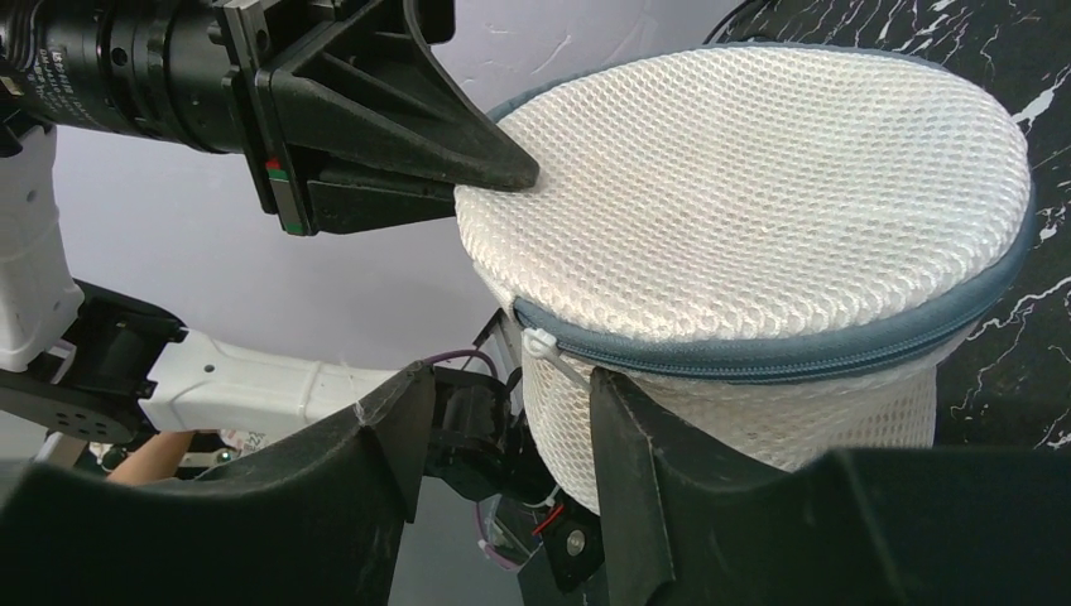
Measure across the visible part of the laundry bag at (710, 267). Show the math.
True size ≈ 12.3 cm
Opposite edges: (504, 308), (1030, 204)
Apparent size = √((1030 − 504)² + (308 − 204)²) = 536 px
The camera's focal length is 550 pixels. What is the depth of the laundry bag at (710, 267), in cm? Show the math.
Depth = focal length × true size / apparent size = 550 × 12.3 / 536 = 12.6 cm
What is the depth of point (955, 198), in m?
0.127
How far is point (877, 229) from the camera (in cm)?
12.8
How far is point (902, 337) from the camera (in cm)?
11.1
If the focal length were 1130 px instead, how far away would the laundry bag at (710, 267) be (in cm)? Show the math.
Depth = focal length × true size / apparent size = 1130 × 12.3 / 536 = 25.9 cm
